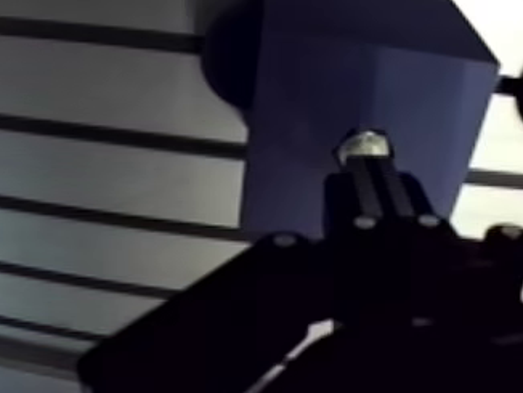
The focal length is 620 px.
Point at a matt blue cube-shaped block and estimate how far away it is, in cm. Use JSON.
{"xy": [377, 63], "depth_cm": 18.1}
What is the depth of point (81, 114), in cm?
27.3
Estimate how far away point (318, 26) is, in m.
0.187
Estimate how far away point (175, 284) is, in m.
0.325
